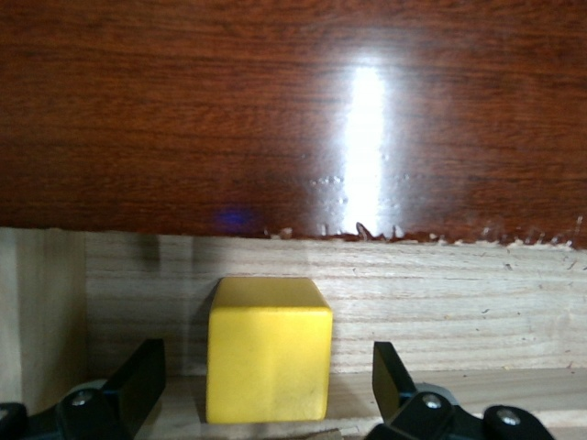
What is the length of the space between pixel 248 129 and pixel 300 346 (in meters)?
0.09

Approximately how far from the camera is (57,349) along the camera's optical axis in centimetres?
15.1

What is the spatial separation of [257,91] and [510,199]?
0.08 metres

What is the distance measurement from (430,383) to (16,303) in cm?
19.4

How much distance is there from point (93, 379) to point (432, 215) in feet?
0.60

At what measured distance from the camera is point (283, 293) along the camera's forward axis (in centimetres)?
16.2

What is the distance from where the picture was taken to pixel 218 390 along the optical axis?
0.14 metres

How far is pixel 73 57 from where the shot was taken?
0.294ft

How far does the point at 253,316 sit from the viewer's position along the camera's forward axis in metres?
0.14

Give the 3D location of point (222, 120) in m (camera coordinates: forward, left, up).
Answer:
(0.095, 0.020, 0.027)

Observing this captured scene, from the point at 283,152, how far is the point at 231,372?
94mm

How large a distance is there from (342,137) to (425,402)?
0.08 m

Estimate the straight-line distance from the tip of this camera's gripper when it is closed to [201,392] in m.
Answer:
0.04

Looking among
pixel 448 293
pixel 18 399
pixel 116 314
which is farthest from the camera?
pixel 448 293

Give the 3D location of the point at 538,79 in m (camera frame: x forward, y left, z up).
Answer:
(0.105, -0.073, 0.042)

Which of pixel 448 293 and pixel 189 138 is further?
pixel 448 293

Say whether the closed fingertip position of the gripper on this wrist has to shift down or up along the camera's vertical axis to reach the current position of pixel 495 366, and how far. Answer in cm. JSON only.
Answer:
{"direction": "down", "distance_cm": 2.6}

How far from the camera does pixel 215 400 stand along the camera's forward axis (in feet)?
0.47

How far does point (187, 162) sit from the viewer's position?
0.310ft

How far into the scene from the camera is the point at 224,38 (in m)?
0.09

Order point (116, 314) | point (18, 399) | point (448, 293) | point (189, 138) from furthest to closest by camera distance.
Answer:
point (448, 293) → point (116, 314) → point (18, 399) → point (189, 138)

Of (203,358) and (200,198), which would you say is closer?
(200,198)

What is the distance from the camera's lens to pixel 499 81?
103mm

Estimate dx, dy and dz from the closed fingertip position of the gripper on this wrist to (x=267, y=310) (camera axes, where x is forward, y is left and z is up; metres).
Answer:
(-0.021, 0.001, 0.024)

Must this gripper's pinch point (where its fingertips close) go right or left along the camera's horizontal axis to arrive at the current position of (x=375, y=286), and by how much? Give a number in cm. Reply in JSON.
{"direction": "right", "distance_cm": 5.5}

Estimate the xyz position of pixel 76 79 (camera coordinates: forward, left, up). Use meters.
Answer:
(0.090, 0.056, 0.036)

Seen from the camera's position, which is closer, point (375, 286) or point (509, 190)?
point (509, 190)
